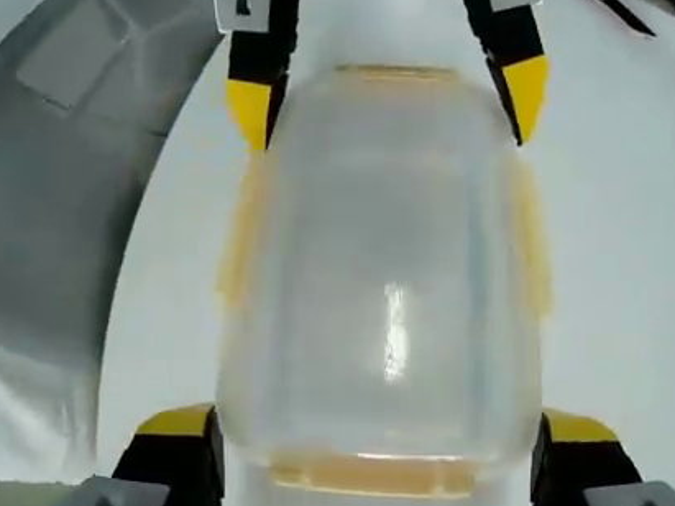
(1) Camera-to-pixel (243,102) range?
Solution: 0.141m
(2) Checking: how far is pixel (621,411) from pixel (243,102)?
Solution: 0.260m
(3) Pixel (204,337) or pixel (132,160): which one is farther away from the camera?
Solution: pixel (132,160)
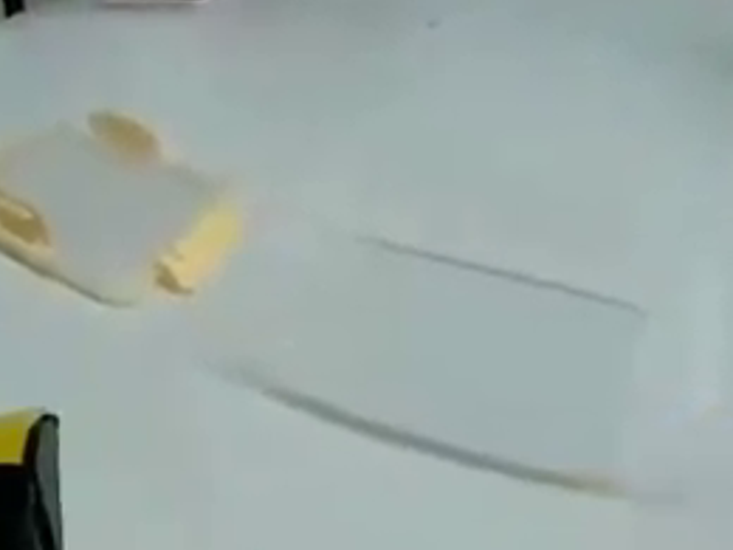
(4) Camera-to-pixel (700,475) range?
Solution: 0.213m
(5) Checking: how far is pixel (387,458) from pixel (396,548)?
Solution: 0.039m
(6) Pixel (108,289) or pixel (396,548): which one is farther away from the camera?
Solution: pixel (108,289)
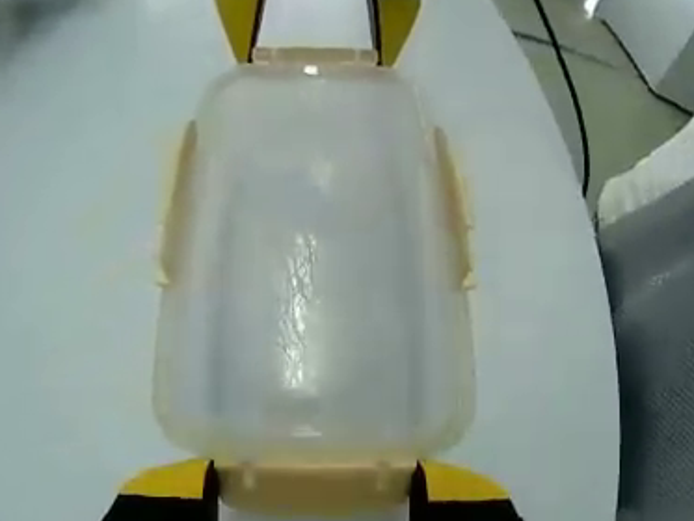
(7) Camera-to-pixel (25,82) range?
Solution: 0.280m
(8) Checking: how far is pixel (82,516) from pixel (510,430)?
Solution: 0.239m
(9) Pixel (616,121) or pixel (114,345): which one is farther away from the camera?
Solution: pixel (616,121)
